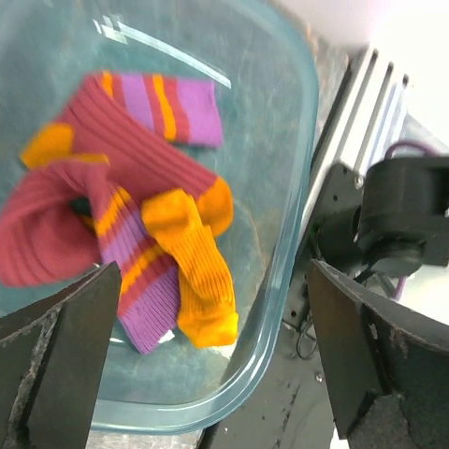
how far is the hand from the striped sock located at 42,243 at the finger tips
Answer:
0.167 metres.
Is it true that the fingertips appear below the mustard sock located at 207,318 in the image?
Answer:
No.
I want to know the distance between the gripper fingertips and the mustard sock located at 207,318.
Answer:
0.134 metres.
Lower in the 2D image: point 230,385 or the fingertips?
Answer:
Point 230,385.
